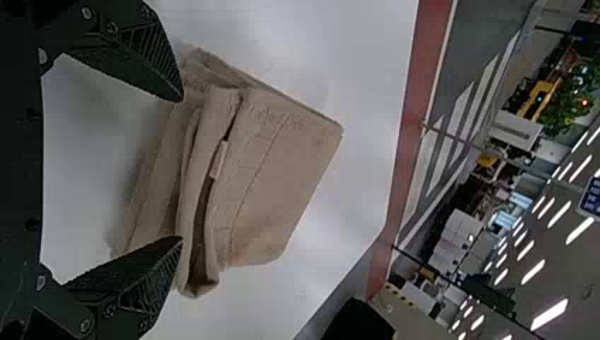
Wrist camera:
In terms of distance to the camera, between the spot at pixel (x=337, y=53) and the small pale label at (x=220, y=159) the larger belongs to the spot at pixel (x=337, y=53).
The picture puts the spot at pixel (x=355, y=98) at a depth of 41.6 centimeters.
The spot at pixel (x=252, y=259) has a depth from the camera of 33.2 centimeters.
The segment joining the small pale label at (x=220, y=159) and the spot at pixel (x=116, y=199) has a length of 8.5 centimeters.
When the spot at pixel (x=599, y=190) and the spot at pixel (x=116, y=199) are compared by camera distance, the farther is the spot at pixel (x=599, y=190).
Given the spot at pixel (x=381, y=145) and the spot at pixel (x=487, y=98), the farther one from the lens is the spot at pixel (x=487, y=98).
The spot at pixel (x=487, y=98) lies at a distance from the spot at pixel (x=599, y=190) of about 334.0 centimeters.
